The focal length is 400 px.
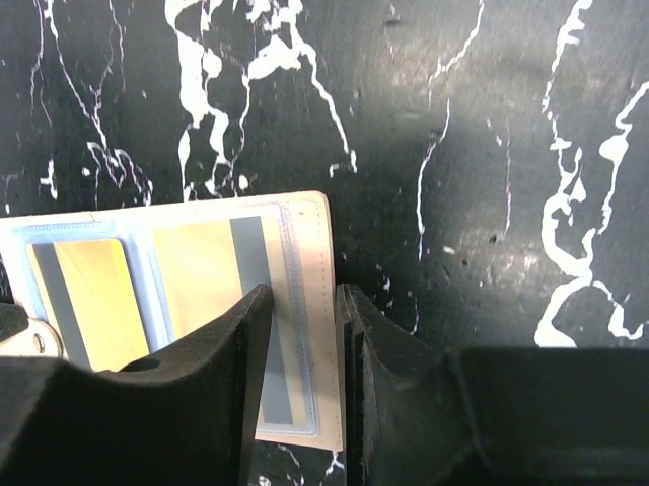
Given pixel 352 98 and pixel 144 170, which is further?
pixel 144 170

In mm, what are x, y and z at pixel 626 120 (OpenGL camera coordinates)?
(89, 37, -117)

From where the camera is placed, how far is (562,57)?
0.117m

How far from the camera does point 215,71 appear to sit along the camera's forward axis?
14.2cm

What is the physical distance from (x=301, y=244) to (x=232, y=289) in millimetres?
34

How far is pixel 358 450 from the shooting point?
0.272ft

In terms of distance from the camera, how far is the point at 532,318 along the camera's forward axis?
0.138m

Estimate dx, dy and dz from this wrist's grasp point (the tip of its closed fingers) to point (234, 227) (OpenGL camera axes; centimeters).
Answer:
(-2.7, 2.4, -0.4)

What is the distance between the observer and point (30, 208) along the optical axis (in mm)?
179

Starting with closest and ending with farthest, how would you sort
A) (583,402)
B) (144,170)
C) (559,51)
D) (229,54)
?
(583,402) < (559,51) < (229,54) < (144,170)

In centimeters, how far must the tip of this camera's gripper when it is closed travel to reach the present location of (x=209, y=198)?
5.2

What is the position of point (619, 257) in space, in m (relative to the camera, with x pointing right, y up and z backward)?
(0.095, -0.004, -0.127)

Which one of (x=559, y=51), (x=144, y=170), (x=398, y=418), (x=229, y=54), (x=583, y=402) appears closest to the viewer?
(x=583, y=402)

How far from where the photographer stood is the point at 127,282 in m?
0.168

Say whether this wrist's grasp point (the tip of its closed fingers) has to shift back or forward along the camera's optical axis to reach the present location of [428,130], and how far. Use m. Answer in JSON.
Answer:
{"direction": "back", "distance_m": 0.019}

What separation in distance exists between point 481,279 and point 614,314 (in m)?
0.044

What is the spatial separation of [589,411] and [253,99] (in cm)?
13.7

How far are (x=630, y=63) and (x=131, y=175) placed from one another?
17.5 cm

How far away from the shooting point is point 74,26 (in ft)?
0.495

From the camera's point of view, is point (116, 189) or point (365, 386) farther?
point (116, 189)

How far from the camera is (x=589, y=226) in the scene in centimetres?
12.7

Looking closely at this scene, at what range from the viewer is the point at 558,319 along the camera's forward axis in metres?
0.137

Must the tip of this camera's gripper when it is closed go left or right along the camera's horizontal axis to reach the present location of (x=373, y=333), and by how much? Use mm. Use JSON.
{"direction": "right", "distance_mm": 19}

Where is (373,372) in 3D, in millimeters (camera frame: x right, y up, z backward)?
(8, -22, -68)

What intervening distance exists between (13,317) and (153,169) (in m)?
0.102

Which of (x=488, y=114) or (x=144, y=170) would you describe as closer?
(x=488, y=114)

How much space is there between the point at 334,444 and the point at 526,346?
0.292 ft
